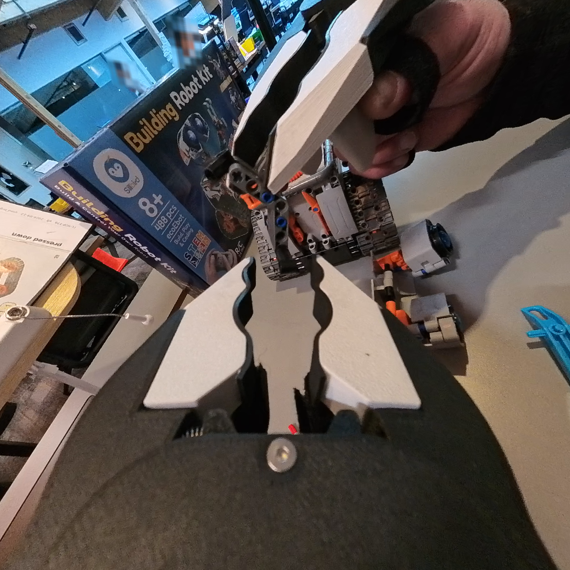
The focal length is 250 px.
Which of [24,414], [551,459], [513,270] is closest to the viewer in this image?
[551,459]

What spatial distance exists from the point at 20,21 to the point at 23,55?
0.480 meters

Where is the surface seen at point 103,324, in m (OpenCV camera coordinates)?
(-0.941, 0.201, 1.267)

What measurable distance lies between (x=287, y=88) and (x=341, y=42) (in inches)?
1.57

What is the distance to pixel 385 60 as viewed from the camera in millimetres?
112

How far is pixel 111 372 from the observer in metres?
0.402

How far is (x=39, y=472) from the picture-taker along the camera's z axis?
346mm

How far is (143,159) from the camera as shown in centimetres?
26.6

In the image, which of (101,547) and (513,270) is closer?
(101,547)

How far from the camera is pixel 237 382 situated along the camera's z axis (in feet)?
0.227

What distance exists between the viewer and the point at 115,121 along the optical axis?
0.801 ft

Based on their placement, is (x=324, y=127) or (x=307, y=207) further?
(x=307, y=207)

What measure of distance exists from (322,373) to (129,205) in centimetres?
27.2

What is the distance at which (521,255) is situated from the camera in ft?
0.670

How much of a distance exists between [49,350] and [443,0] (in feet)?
4.899

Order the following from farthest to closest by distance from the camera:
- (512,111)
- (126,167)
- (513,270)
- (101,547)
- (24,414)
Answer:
(24,414), (126,167), (513,270), (512,111), (101,547)

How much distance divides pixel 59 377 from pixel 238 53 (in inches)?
134.18

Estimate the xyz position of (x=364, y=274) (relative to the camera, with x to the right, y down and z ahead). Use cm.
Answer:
(8.6, -1.2, 27.0)

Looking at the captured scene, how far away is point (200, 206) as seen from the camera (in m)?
0.330

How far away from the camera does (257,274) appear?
0.360 m

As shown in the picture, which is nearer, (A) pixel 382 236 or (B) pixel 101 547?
(B) pixel 101 547

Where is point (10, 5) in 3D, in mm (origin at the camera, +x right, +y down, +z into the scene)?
(-4572, -4672, 4038)

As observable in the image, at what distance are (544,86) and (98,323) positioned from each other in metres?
1.581
